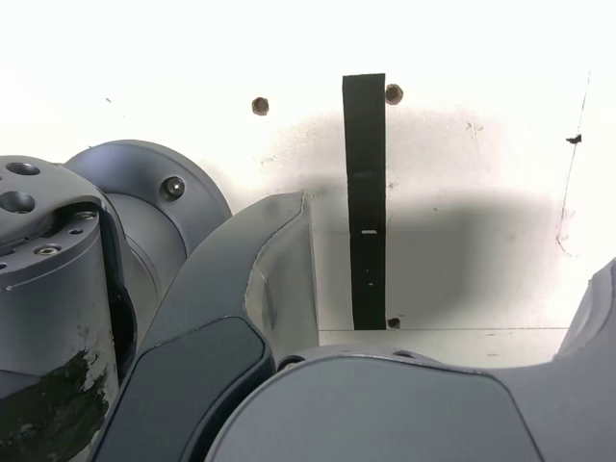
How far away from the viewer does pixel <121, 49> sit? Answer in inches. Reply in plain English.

The distance between the lens and pixel <121, 49> is 7.1 in.

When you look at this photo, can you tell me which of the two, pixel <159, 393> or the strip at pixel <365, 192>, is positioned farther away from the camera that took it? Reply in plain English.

When pixel <159, 393> and the strip at pixel <365, 192> are compared by camera distance, the farther is the strip at pixel <365, 192>.

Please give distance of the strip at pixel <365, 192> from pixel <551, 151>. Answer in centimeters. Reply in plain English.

The vector from the strip at pixel <365, 192> to pixel <551, 151> has a length of 9.3 cm.

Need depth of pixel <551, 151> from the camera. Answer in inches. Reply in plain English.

From the lens, pixel <551, 151> is about 7.2 in away.

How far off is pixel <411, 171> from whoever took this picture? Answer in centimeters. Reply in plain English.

In this image, the depth of pixel <411, 171> is roughly 19.3 cm.

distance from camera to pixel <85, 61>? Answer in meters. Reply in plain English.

From the viewpoint of this photo, pixel <85, 61> is 0.183 m away.

